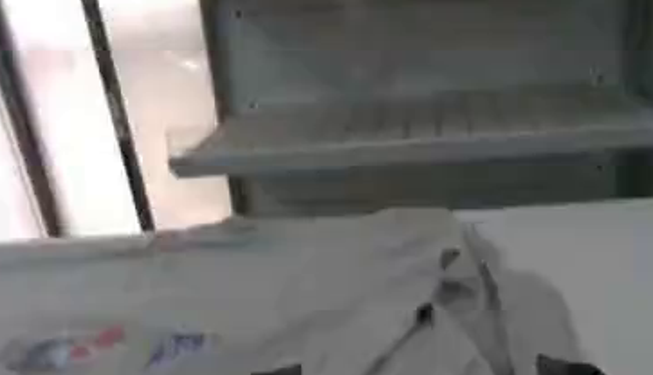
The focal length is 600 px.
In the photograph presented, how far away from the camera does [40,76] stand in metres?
1.796

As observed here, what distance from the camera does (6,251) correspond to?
0.552 metres

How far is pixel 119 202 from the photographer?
6.114 ft

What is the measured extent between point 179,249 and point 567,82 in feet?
3.522

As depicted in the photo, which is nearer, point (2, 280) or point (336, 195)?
point (2, 280)

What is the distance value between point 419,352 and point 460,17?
112.6cm

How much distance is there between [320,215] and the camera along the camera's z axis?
57.83 inches

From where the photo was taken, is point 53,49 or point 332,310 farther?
point 53,49

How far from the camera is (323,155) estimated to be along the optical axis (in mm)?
1045

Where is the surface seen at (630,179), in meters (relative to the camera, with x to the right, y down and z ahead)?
(0.681, -0.021, 1.269)

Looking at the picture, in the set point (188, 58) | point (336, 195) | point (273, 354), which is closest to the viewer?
point (273, 354)

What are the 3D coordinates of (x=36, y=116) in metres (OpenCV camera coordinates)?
(-0.806, -0.193, 1.835)

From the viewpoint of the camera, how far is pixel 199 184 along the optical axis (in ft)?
5.793

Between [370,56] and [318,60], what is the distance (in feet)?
0.388

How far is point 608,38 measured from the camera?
4.129 feet

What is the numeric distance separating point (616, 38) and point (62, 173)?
154.8 cm

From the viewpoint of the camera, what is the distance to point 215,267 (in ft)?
1.496

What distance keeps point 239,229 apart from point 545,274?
0.263 m

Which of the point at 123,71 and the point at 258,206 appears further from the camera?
the point at 123,71

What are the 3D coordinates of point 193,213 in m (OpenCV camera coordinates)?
(-0.377, 0.081, 1.802)

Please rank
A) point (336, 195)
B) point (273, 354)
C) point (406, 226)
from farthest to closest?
point (336, 195) → point (406, 226) → point (273, 354)

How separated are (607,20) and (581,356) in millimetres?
1163

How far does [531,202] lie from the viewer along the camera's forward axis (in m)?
1.343
